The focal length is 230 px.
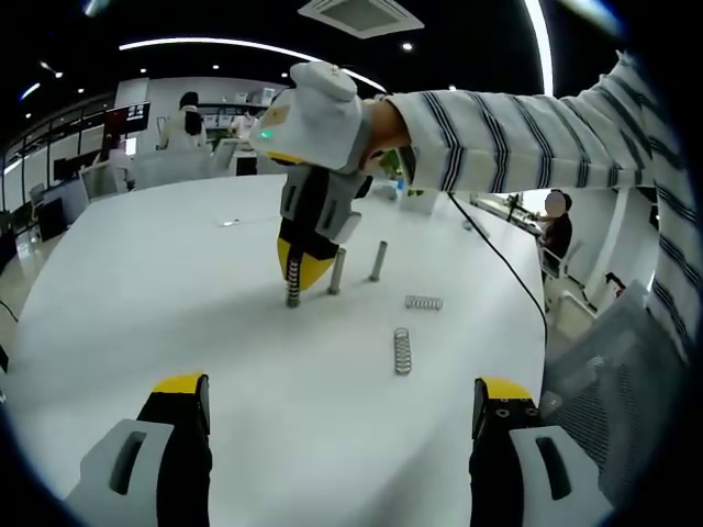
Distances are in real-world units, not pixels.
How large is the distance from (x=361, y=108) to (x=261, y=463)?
0.253 metres

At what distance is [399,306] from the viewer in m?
0.289

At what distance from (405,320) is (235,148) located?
217.0 cm

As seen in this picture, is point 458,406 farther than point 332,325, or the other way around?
point 332,325

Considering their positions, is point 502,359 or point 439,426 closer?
point 439,426

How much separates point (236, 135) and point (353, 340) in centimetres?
473.6

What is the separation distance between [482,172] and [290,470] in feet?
0.918

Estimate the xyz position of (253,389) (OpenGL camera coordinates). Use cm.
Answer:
(-7.3, -9.0, -15.5)

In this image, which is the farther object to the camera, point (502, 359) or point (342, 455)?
point (502, 359)

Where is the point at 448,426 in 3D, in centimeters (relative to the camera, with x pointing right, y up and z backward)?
(8.5, -12.7, -14.9)

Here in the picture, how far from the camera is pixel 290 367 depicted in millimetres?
183

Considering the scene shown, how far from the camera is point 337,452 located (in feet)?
0.408

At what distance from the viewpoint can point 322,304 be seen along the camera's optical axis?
26.6cm

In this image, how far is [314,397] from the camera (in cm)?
16.2

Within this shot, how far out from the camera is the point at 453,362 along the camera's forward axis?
8.49 inches

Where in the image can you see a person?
(555, 219)

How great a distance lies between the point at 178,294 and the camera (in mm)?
222

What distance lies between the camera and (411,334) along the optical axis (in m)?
0.247
